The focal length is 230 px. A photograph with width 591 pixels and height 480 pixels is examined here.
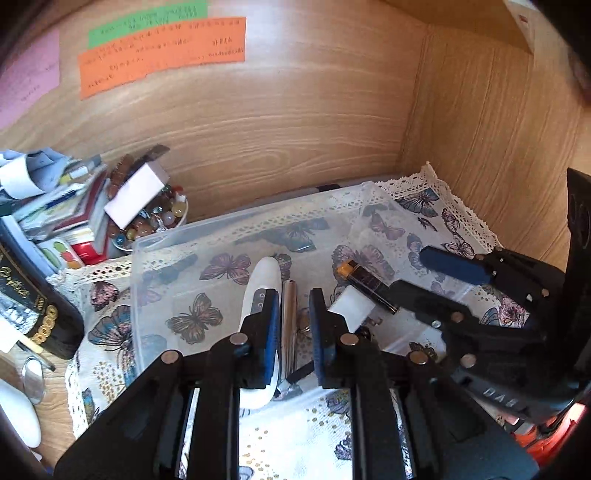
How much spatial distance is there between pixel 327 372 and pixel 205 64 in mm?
299

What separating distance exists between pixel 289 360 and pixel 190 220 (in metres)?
0.253

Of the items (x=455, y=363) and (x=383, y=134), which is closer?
(x=455, y=363)

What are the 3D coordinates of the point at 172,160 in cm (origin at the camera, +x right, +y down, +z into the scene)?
(-16.1, -10.2, 25.3)

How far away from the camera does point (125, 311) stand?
0.175 metres

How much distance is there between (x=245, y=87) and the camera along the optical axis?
232 mm

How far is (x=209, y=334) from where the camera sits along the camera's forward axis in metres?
0.182

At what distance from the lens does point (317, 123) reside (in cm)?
31.2

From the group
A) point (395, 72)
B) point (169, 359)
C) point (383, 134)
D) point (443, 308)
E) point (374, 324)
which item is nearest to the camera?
point (169, 359)

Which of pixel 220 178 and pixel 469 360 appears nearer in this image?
pixel 469 360

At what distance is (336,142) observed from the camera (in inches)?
13.77

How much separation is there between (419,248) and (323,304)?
0.779 ft

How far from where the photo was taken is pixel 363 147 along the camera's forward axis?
378mm

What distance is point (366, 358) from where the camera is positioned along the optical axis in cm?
6.5

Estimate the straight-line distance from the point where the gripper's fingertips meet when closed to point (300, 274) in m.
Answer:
0.110

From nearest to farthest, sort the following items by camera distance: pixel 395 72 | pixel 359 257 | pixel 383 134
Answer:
pixel 359 257
pixel 395 72
pixel 383 134

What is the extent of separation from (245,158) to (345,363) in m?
0.295

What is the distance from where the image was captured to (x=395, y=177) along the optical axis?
43.6 centimetres

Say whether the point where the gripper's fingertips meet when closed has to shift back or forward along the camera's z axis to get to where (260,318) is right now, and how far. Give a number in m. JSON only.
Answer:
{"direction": "back", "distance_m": 0.039}

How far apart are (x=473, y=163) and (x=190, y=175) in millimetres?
435

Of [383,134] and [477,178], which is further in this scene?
[383,134]

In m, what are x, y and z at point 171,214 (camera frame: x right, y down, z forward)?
(-0.139, -0.027, 0.226)

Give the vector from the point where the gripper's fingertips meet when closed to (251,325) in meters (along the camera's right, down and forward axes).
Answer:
(-0.018, 0.001, -0.042)

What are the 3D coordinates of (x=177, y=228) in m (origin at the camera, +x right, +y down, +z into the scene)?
(-0.101, -0.009, 0.176)

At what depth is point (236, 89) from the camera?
0.753 feet

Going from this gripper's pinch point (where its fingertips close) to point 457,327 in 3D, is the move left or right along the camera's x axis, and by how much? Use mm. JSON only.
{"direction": "right", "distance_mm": 81}

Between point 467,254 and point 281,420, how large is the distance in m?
0.335
